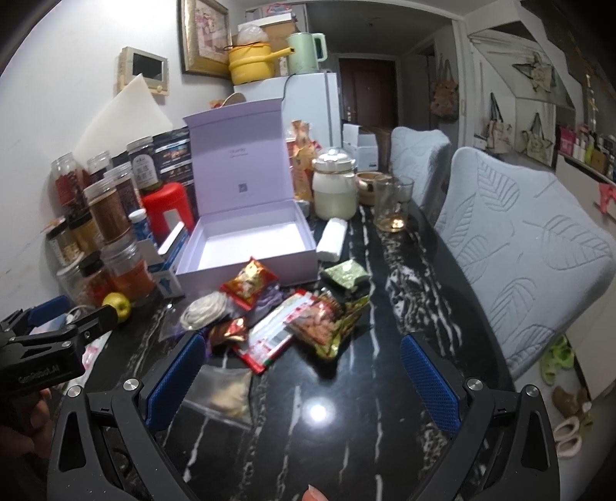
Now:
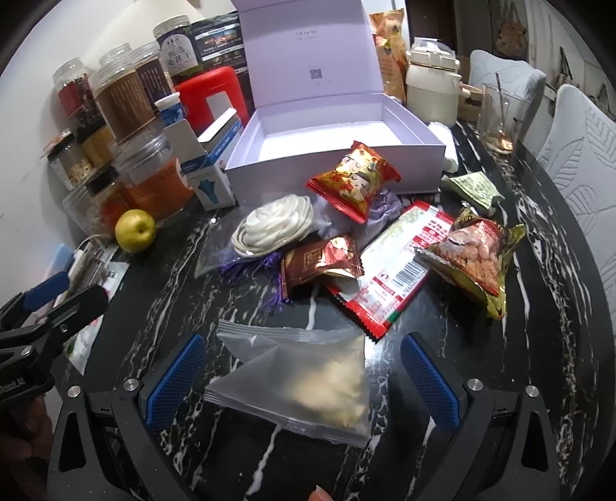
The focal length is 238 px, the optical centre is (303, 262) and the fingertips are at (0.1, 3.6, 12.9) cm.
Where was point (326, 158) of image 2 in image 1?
[235, 268]
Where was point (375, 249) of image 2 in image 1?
[262, 324]
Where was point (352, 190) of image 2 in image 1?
[243, 291]
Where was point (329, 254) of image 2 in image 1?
[231, 328]
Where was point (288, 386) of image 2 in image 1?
[209, 397]
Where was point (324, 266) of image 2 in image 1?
[228, 335]
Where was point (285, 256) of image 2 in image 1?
[211, 329]
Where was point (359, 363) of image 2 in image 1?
[245, 384]
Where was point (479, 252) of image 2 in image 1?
[314, 321]
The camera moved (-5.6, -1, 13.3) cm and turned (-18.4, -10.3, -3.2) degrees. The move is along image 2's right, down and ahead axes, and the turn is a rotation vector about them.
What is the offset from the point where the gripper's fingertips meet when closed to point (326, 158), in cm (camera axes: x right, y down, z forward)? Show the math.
Same point in image 1: (235, 268)
Lens distortion: too large to triangulate
Depth ≈ 19.9 cm
Right of the camera ≈ 2.1 cm
Down from the camera ≈ -9.4 cm
Offset = (right, down, depth) − fingertips = (2.1, -9.4, 19.9) − (0.1, 3.6, 12.9) = (2.0, -13.0, 7.0) cm
Would the fingertips close on that exact spot? no
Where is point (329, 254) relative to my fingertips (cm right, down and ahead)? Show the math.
Same point in image 1: (231, 328)
Lens distortion: too large to triangulate
Depth ≈ 17.0 cm
Right of the camera = (x − centre x) × depth ÷ focal length = (329 − 303) × 17.0 ÷ 238 = 1.9 cm
Down from the camera = (y − centre y) × depth ÷ focal length = (254 − 262) × 17.0 ÷ 238 = -0.6 cm
Offset = (right, down, depth) − fingertips = (1.9, -0.6, 17.0) − (0.1, 3.6, 12.9) = (1.8, -4.2, 4.1) cm
Would the fingertips close on that exact spot? no
